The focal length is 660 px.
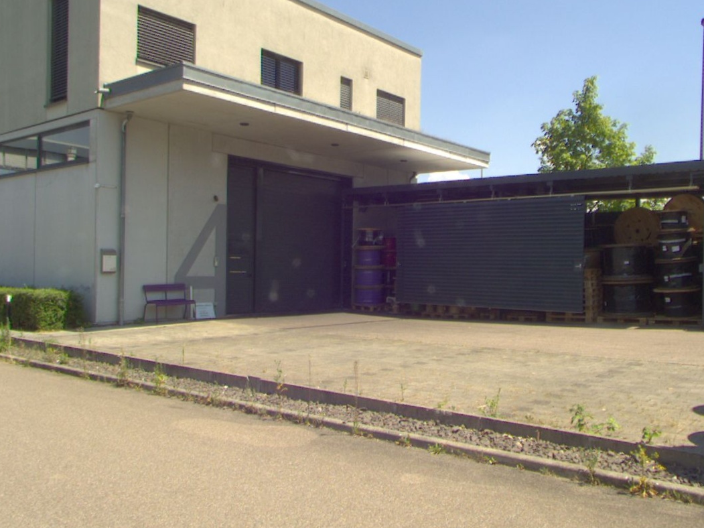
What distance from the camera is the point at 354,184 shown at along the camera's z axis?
21.5 metres

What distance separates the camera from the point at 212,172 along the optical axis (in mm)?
17183

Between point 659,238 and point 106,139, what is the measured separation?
558 inches

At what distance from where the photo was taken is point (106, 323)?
1501cm

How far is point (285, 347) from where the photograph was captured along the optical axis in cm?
1145

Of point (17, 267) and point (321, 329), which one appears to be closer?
point (321, 329)

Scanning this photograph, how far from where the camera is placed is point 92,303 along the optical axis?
15010mm

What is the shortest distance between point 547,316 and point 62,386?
11967 millimetres

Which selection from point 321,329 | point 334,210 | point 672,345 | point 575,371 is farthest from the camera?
point 334,210

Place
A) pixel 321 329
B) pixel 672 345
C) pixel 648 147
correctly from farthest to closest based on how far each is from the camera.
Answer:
1. pixel 648 147
2. pixel 321 329
3. pixel 672 345

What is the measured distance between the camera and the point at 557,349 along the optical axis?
1113 cm

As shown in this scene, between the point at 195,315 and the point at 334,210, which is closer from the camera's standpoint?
the point at 195,315

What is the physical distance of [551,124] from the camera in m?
24.4

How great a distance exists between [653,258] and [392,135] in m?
7.46

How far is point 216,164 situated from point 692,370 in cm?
1235

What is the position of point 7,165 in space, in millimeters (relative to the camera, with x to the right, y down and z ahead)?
(-9794, -2707, 18884)

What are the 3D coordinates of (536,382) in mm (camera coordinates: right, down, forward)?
(2290, 1401, 8075)

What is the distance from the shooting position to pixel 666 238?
15018 millimetres

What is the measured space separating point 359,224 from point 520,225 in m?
6.37

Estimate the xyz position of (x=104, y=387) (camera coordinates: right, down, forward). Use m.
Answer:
(-3.27, 1.57, 8.78)

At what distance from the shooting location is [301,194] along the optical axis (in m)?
20.2

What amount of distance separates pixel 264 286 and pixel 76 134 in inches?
256

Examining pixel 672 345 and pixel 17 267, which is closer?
pixel 672 345
